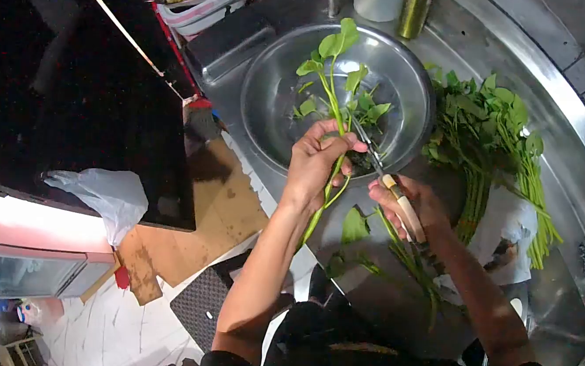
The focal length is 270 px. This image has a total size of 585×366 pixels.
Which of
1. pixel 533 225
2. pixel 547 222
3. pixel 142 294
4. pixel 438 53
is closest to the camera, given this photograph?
pixel 533 225

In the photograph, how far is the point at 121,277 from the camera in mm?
1362

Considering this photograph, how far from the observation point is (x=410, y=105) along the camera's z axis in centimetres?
51.5

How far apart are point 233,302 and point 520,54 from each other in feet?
2.529

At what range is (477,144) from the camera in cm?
47.0

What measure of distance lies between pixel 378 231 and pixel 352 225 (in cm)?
5.5

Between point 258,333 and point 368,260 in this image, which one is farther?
point 368,260

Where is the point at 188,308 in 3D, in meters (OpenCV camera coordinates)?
(-0.393, 0.443, 0.851)

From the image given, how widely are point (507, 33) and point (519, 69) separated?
0.096m

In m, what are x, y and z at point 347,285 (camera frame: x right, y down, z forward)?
(0.106, 0.205, 0.502)

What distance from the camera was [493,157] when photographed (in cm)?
46.2

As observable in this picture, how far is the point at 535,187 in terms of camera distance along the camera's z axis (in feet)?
1.388

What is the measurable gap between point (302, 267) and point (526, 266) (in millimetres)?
1001

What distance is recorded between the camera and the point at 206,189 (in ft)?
4.621

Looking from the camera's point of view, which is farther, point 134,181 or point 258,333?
point 134,181

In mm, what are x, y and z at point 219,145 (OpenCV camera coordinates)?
(-409, -209, 1455)

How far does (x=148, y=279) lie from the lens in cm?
134.3

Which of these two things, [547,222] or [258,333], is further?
[547,222]

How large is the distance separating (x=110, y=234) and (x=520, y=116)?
44.76 inches

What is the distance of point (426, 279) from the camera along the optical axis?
1.538 feet

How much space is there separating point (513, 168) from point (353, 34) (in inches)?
18.68

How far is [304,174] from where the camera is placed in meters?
0.320

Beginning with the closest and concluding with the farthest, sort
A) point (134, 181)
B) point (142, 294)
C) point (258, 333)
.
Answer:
point (258, 333), point (134, 181), point (142, 294)
